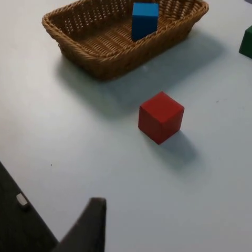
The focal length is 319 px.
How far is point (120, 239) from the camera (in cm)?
40.1
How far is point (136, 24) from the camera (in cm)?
63.3
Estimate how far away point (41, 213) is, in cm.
42.5
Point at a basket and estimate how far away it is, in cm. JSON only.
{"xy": [103, 58], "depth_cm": 52.3}
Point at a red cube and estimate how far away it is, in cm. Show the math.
Pixel: (161, 117)
Opposite edges: (145, 134), (174, 100)
Size in pixels = √((174 − 145)² + (134 − 100)²) = 45 px
True size ≈ 7.0 cm
Depth = focal length × true size / size in pixels = 319 × 7.0 / 45 = 49.6 cm
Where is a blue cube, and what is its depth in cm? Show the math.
Pixel: (144, 20)
Opposite edges: (131, 21), (157, 22)
Size in pixels = √((157 − 131)² + (22 − 21)²) = 26 px
True size ≈ 5.0 cm
Depth = focal length × true size / size in pixels = 319 × 5.0 / 26 = 61.3 cm
